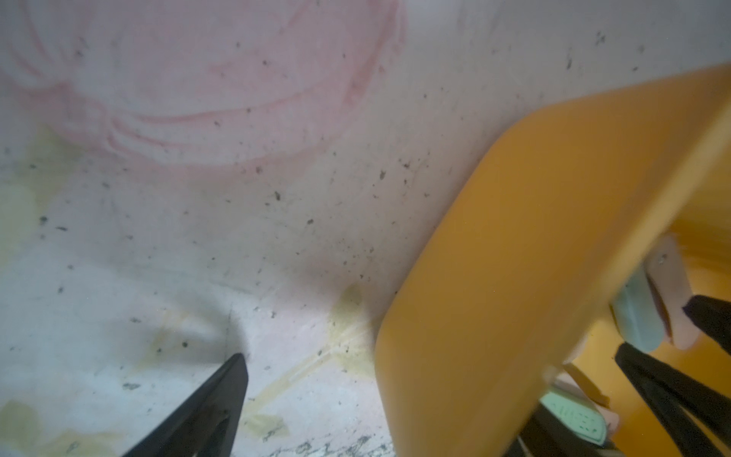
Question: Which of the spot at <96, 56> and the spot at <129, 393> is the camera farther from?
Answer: The spot at <129, 393>.

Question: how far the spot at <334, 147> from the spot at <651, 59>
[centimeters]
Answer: Roughly 15.0cm.

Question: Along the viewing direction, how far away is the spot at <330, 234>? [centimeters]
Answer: Roughly 9.7cm.

